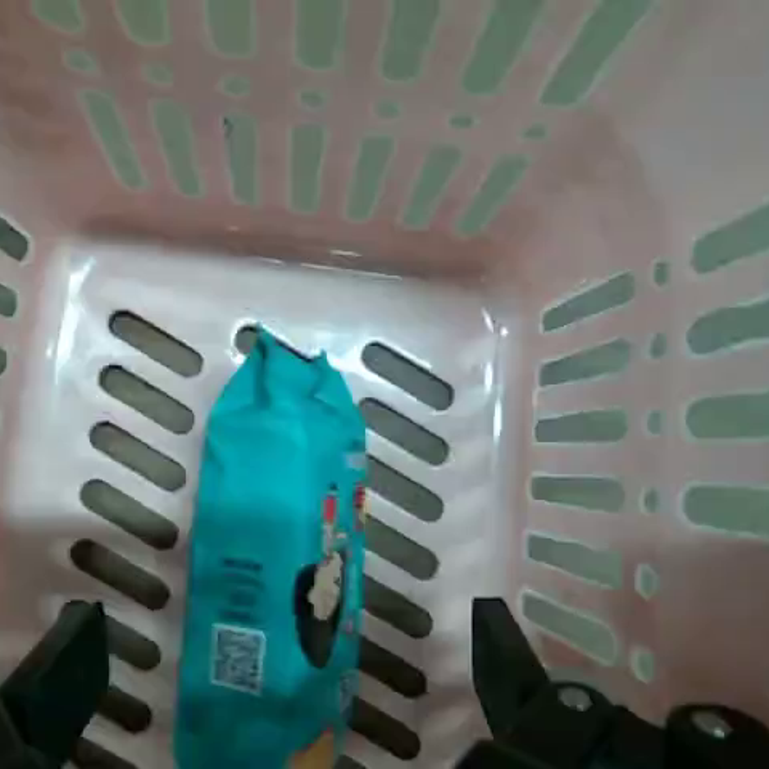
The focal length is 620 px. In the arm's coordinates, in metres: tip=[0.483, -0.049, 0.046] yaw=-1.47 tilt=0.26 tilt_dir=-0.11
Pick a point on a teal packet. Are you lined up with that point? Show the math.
Teal packet: at (271, 563)
Where the gripper would land: (295, 604)
Error right in the picture ~ -0.006 m
Error up in the picture ~ 0.012 m
Picture right, in the arm's axes = (cos(yaw), sin(yaw)) = (cos(-1.47), sin(-1.47)) = (0.101, -0.995)
Picture up, in the arm's axes = (-sin(yaw), cos(yaw)) = (0.995, 0.101)
Move = error right * picture right + error up * picture up = -0.006 * (0.101, -0.995) + 0.012 * (0.995, 0.101) = (0.011, 0.007) m
Target = tip + move = (0.483, -0.049) + (0.011, 0.007) = (0.494, -0.042) m
Distance to move = sqrt(0.011**2 + 0.007**2) = 0.013 m
Lined up (within 0.02 m)? 0.013 < 0.02, so yes
